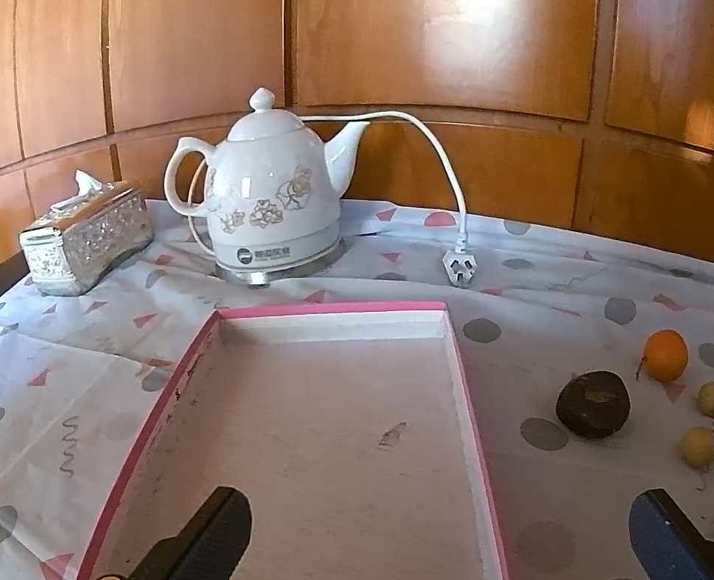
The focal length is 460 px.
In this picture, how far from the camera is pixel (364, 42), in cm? 50.9 centimeters
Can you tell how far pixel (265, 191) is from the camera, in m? 0.436 meters
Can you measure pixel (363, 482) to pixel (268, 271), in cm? 28.9 centimeters
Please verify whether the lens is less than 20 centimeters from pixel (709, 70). no
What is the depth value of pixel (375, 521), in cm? 20.5 centimeters
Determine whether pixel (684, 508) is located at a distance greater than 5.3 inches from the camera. yes
